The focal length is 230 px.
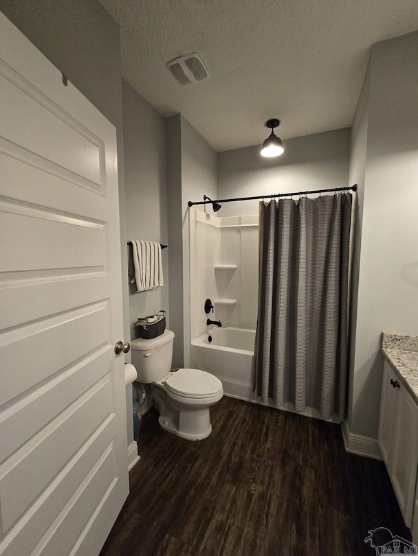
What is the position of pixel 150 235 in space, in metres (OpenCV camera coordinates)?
(-0.51, -0.38, 2.05)

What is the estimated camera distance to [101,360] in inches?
41.9

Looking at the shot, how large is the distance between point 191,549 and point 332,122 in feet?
10.9

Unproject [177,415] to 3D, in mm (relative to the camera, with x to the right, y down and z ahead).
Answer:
(-251, 1114, 1887)

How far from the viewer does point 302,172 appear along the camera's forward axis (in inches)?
102

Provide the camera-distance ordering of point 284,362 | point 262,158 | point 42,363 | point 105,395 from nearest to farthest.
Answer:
1. point 42,363
2. point 105,395
3. point 284,362
4. point 262,158

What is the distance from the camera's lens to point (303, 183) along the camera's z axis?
102 inches

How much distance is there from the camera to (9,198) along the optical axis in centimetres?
66

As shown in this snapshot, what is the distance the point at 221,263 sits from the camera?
2.99 meters

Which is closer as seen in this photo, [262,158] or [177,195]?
[177,195]

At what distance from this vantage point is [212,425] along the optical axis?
6.32ft

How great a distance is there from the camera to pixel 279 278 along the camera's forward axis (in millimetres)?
2043

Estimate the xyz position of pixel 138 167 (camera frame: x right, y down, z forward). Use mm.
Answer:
(-567, -893, 1872)

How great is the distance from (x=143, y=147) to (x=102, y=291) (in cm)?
142

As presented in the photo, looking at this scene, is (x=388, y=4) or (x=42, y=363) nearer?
(x=42, y=363)

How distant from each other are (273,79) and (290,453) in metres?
2.73

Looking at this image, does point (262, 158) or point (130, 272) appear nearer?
point (130, 272)

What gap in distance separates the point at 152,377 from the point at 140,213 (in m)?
1.32

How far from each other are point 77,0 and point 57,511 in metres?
2.18

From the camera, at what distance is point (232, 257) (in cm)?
293

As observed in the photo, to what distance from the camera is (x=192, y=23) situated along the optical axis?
1.30 m

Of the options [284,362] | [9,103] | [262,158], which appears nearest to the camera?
[9,103]

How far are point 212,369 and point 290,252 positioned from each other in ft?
4.52
